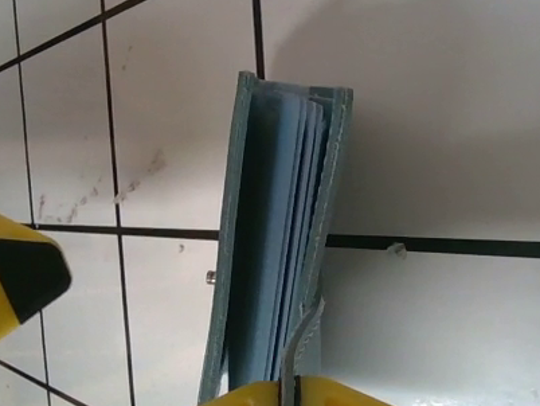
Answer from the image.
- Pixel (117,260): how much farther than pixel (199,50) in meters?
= 0.054
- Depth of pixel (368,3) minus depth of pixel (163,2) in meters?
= -0.066
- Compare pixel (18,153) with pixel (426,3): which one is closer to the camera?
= pixel (426,3)
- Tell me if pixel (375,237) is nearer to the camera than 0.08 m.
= No.
